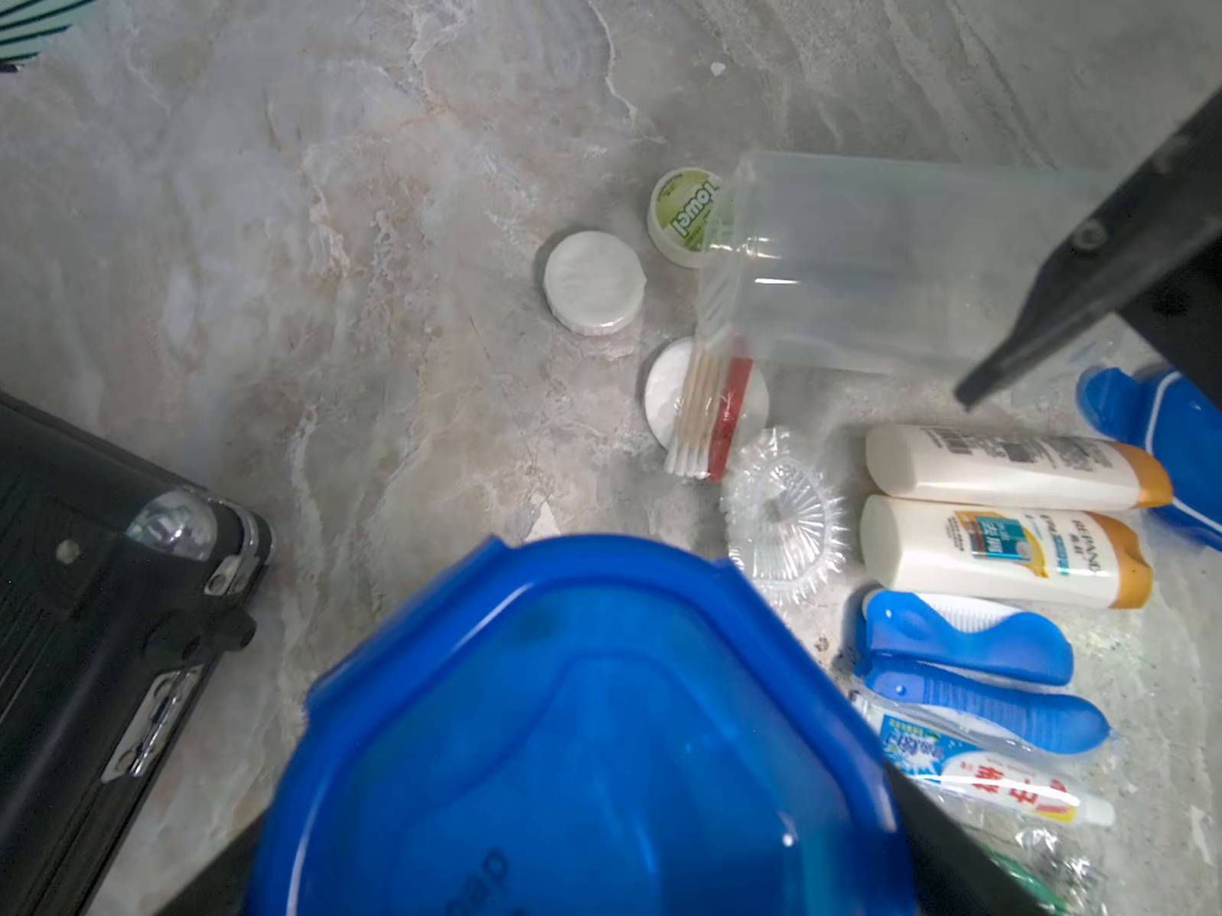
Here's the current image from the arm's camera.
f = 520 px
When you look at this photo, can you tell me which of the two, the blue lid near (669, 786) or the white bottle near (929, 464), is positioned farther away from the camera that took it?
white bottle
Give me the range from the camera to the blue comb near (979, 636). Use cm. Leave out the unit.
23.2
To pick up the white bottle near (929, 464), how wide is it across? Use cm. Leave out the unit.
3.1
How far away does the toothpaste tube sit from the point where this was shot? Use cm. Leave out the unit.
21.9
